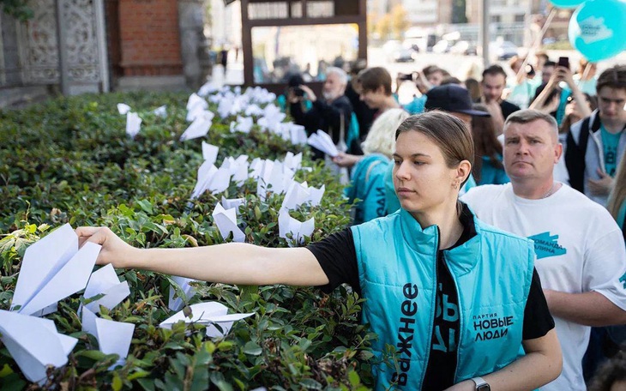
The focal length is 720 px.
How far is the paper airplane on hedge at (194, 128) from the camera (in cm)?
535.5
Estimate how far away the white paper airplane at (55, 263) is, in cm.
185.2
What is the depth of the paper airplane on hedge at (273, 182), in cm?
361.7
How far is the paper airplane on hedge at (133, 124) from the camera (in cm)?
543.4
